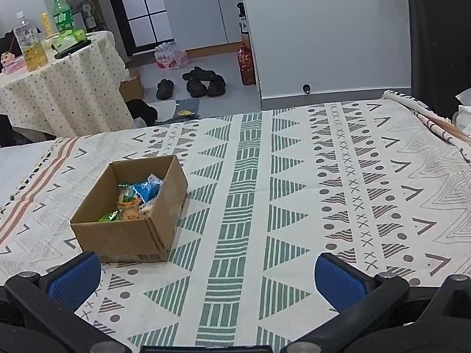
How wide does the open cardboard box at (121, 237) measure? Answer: Roughly 19.3 cm.
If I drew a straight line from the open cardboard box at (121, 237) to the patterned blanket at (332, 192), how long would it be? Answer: Roughly 38.2 cm.
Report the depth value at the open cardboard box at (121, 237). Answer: Roughly 50.9 cm.
